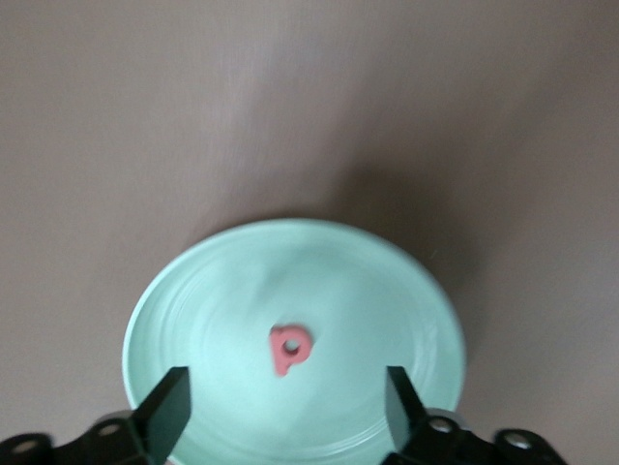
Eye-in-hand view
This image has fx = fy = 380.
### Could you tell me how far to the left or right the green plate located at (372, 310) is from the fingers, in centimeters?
For the green plate located at (372, 310): 4.6 cm to the right.

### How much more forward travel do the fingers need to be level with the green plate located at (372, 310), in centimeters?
6.1 cm.

